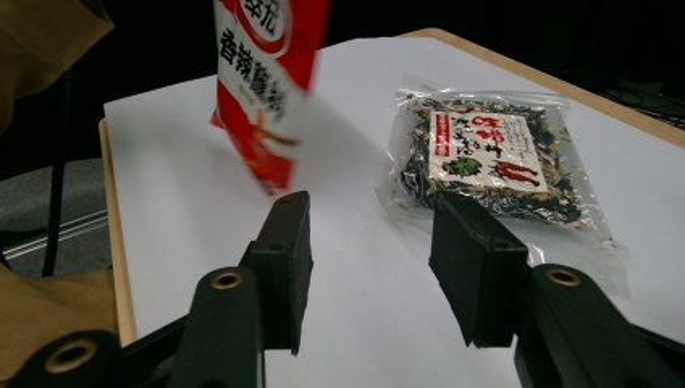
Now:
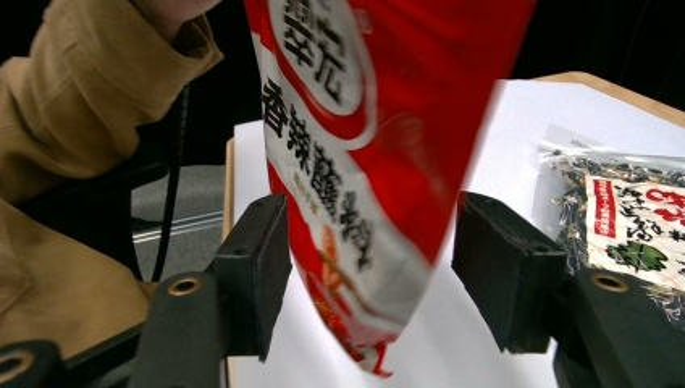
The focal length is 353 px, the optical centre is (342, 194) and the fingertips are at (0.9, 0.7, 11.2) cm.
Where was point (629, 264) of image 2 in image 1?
[457, 173]
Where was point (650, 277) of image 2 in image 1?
[470, 180]
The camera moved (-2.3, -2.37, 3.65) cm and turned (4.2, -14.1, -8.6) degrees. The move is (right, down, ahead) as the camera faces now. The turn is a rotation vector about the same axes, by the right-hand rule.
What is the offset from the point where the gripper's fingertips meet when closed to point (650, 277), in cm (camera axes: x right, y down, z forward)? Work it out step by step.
Same point in image 1: (470, 180)
Lens distortion: small
Without the rotation = (470, 180) rotated by (-4.2, 14.1, 8.6) degrees = (579, 235)
Parallax in x = 579 - 650 = -71 px
Pixels from centre = 579 - 342 = 237 px
Depth = (focal length · move right - pixels from centre · move ahead) / parallax = (353 · (-2.3) - 237 · 3.65) / (-71) = (-811.9 - 865.05) / (-71) = -1676.95 / (-71) = 23.6 cm
Right of the camera ≈ 20.8 cm
Down from the camera ≈ 5.6 cm
Offset = (right, down, depth) - fingertips = (20.8, 5.6, 23.6) - (0.9, 0.7, 11.2) = (19.9, 4.9, 12.4) cm
Between the fingers? no
